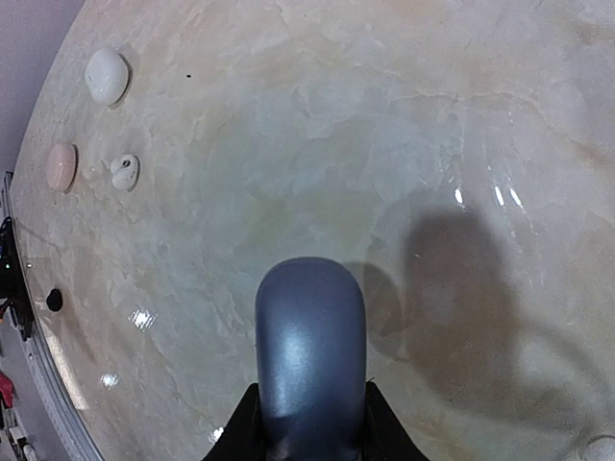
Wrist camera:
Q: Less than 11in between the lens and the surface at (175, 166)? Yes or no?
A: yes
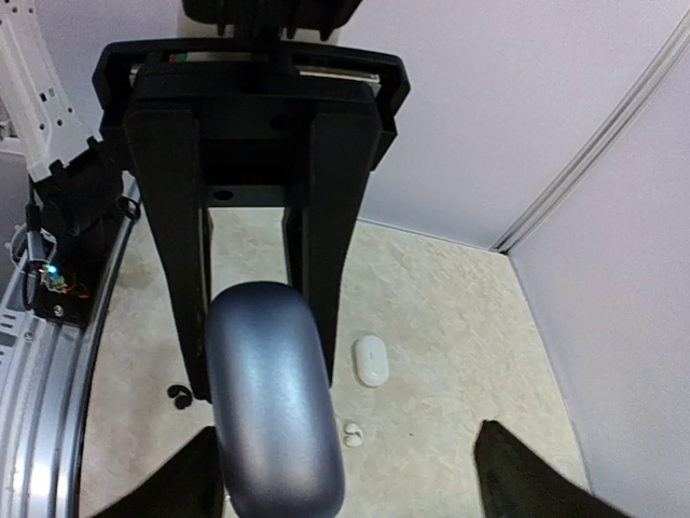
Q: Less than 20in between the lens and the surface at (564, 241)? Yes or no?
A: no
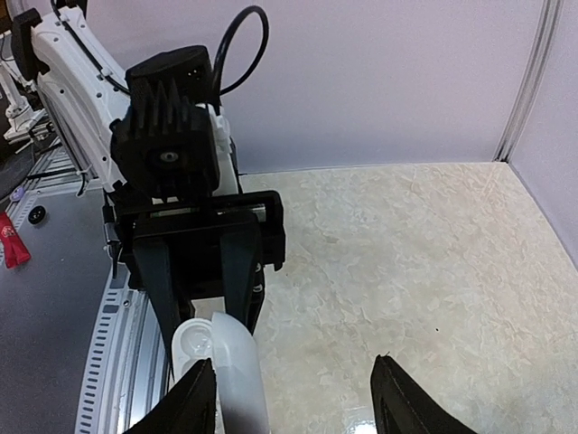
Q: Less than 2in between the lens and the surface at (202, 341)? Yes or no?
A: no
